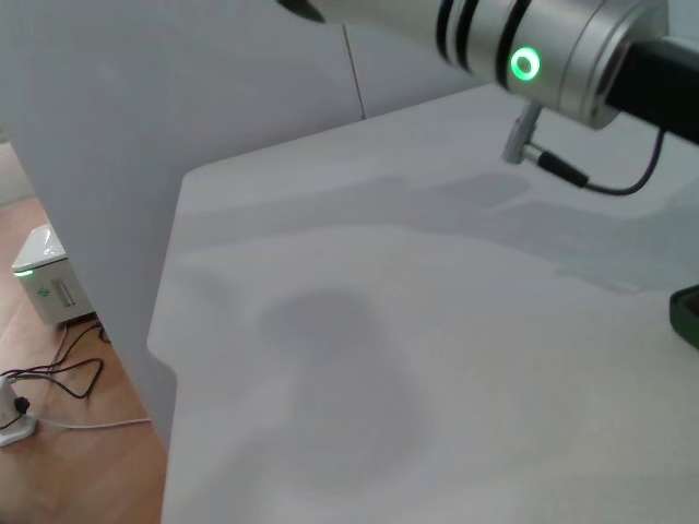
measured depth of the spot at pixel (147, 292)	77.9 cm.
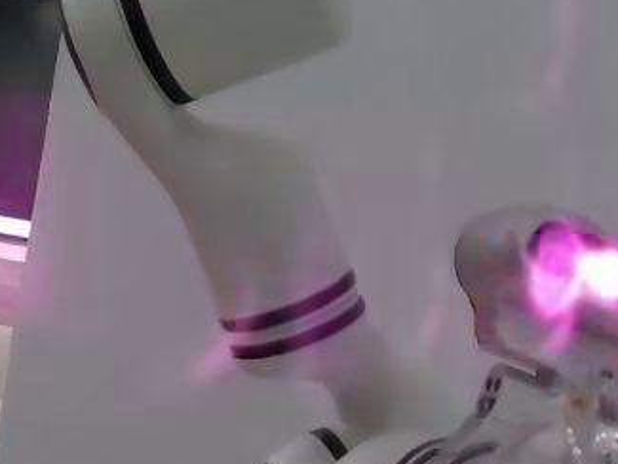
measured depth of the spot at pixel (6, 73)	474.1 cm.
